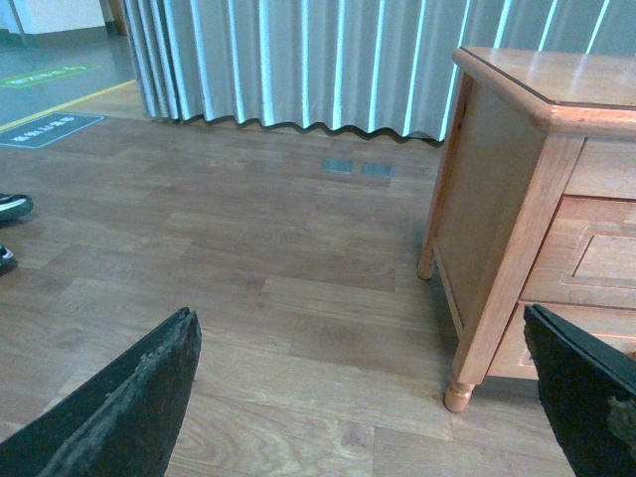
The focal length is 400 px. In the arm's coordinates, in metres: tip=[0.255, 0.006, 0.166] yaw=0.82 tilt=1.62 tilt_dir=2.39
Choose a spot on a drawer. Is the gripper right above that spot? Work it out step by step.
Drawer: at (606, 166)
Going straight down, the gripper lands: below the picture
Gap right in the picture ≈ 0.289 m
Gap up in the picture ≈ 0.311 m
Picture right, in the arm's axes = (cos(yaw), sin(yaw)) = (cos(0.82), sin(0.82)) = (0.682, 0.731)
Picture up, in the arm's axes = (-sin(yaw), cos(yaw)) = (-0.731, 0.682)
Move = gap right × picture right + gap up × picture up = 0.289 × (0.682, 0.731) + 0.311 × (-0.731, 0.682) = (-0.030, 0.423) m
New position = tip + move = (0.255, 0.006) + (-0.030, 0.423) = (0.225, 0.429) m
Length of the move = √((-0.030)² + 0.423²) = 0.424 m
Lined up (within 0.02 m)? 0.424 ≥ 0.02, so no
